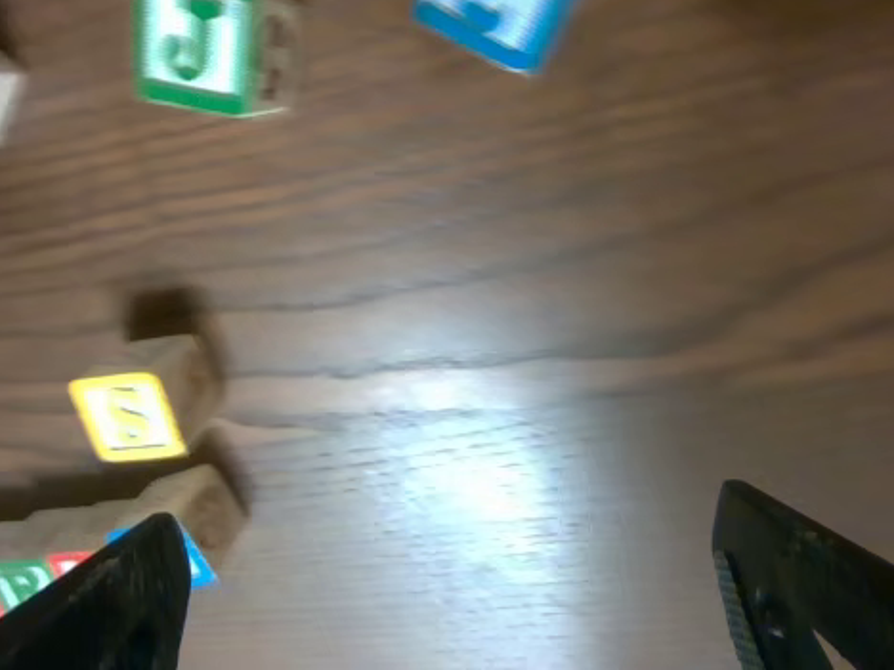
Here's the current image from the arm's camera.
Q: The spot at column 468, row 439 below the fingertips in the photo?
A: No.
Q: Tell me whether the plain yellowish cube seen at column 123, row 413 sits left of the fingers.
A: Yes.
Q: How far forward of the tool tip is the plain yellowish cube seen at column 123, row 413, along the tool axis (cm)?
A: Roughly 9.1 centimetres ahead of the tips.
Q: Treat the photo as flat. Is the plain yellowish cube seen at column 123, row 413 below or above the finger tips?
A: The plain yellowish cube seen at column 123, row 413 appears above the finger tips in the photo.
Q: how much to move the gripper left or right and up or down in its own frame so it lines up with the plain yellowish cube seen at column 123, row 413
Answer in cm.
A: It's 9.6 centimetres left and 3.4 centimetres down.
